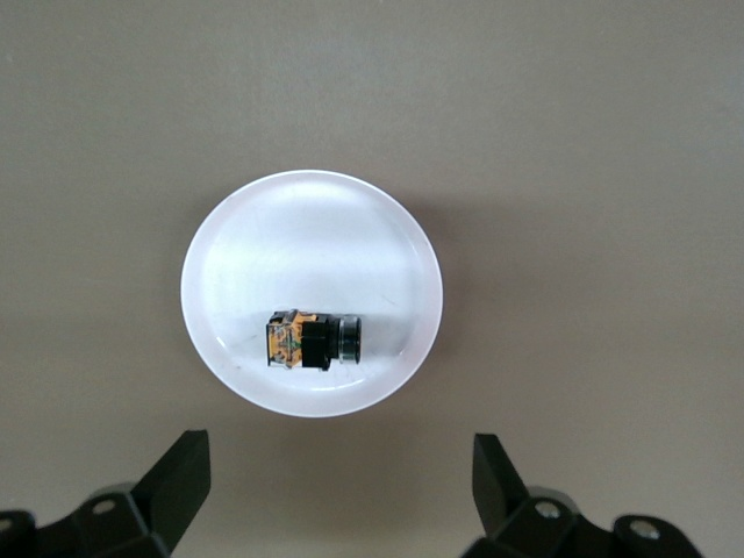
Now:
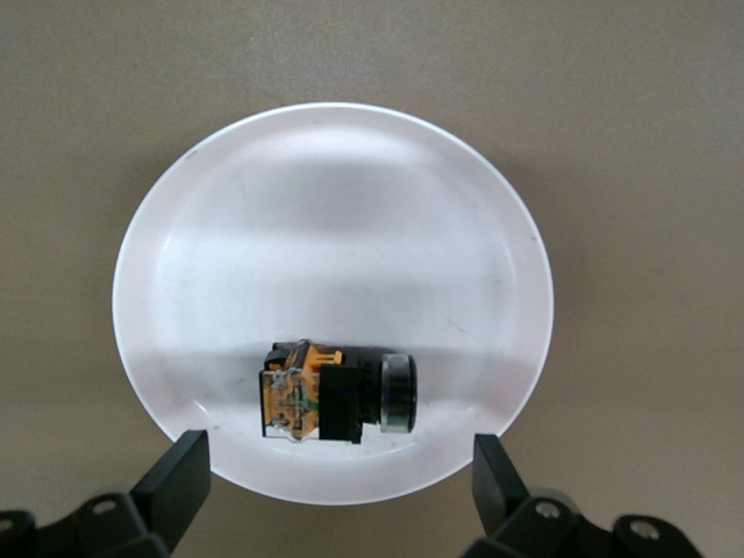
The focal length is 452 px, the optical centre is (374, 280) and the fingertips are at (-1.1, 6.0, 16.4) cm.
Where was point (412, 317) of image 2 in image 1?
[360, 295]
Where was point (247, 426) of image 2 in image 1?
[258, 367]
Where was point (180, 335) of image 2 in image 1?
[218, 307]
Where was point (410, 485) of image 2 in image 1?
[362, 402]
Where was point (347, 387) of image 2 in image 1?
[319, 335]
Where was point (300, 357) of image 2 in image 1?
[291, 317]
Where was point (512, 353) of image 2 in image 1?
[423, 317]
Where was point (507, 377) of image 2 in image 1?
[420, 331]
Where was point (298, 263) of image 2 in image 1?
[289, 261]
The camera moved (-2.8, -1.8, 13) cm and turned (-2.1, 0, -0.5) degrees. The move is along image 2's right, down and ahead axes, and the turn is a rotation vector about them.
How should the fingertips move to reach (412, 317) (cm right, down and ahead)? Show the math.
Same point in image 1: (360, 295)
Lens distortion: small
With the camera's turn undone = (360, 295) rotated by (2.1, 0, 0.5) degrees = (360, 278)
Shift in x = 360 - 412 = -52 px
Pixels from centre = 360 - 374 = -14 px
Depth = (focal length * move right - pixels from centre * move ahead) / shift = (452 * (-2.8) - (-14) * 13) / (-52) = (-1265.6 - (-182)) / (-52) = -1083.6 / (-52) = 20.8 cm
Right of the camera = (x - centre x) * depth / focal length = (412 - 374) * 20.8 / 452 = 1.7 cm
Down from the camera = (y - centre y) * depth / focal length = (317 - 280) * 20.8 / 452 = 1.7 cm
From the fingertips = (right, down, depth) - fingertips = (1.7, 1.7, 20.8) - (-1.1, 6.0, 16.4) = (2.8, -4.3, 4.4) cm
Between the fingers? no
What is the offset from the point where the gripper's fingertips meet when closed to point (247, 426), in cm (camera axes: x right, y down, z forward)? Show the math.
Same point in image 1: (258, 367)
Lens distortion: small
With the camera's turn undone = (258, 367) rotated by (2.1, 0, 0.5) degrees = (258, 349)
Shift in y = 349 - 426 = -77 px
Pixels from centre = 349 - 280 = 69 px
Depth = (focal length * move down - pixels from centre * move ahead) / shift = (452 * (-1.8) - 69 * 13) / (-77) = (-813.6 - 897) / (-77) = -1710.6 / (-77) = 22.2 cm
Right of the camera = (x - centre x) * depth / focal length = (247 - 374) * 22.2 / 452 = -6.2 cm
Down from the camera = (y - centre y) * depth / focal length = (426 - 280) * 22.2 / 452 = 7.2 cm
From the fingertips = (right, down, depth) - fingertips = (-6.2, 7.2, 22.2) - (-1.1, 6.0, 16.4) = (-5.1, 1.2, 5.8) cm
Between the fingers? no
